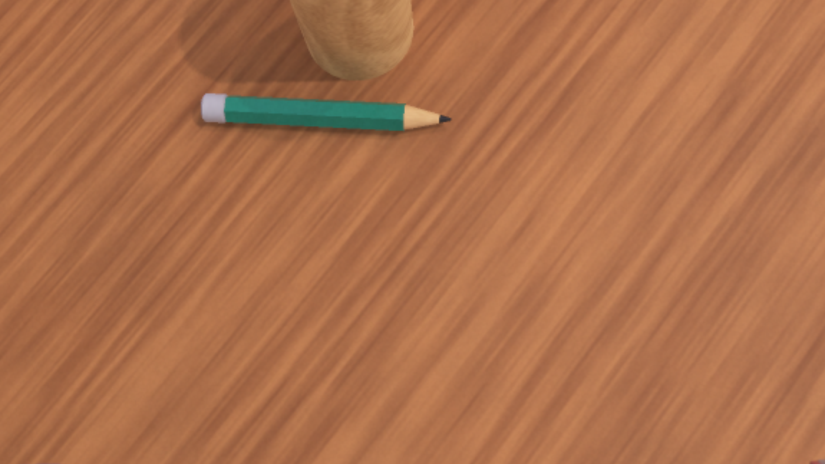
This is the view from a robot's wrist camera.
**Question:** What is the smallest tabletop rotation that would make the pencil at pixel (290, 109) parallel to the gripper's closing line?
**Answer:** 6 deg

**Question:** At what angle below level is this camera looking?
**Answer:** 77 deg

